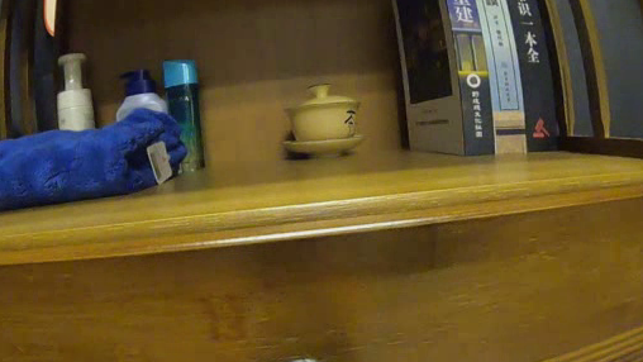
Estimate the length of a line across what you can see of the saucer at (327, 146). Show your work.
Real size ≈ 7.7 cm
Opposite edges: (287, 148), (357, 144)
Size in pixels = √((357 - 287)² + (148 - 144)²) = 70 px
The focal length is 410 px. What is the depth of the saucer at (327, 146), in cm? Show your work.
Depth = focal length · real size / size in pixels = 410 · 7.7 / 70 = 45.1 cm
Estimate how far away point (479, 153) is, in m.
0.332
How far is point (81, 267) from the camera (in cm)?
15.1
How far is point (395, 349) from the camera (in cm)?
16.5
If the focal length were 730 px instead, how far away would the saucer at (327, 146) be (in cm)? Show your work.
Depth = focal length · real size / size in pixels = 730 · 7.7 / 70 = 80.3 cm
